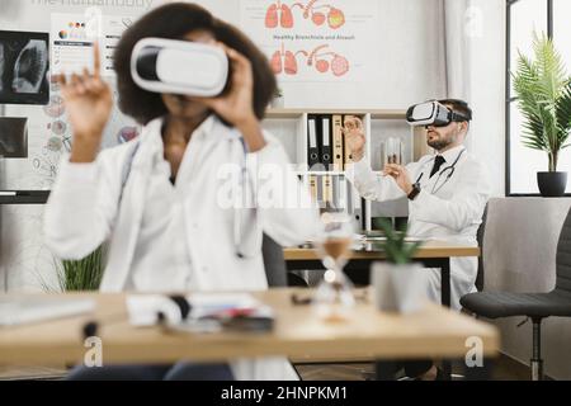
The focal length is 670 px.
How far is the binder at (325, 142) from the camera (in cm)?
377.7
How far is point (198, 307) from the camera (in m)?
1.133
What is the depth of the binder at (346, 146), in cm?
375.2
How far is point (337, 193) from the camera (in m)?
3.014
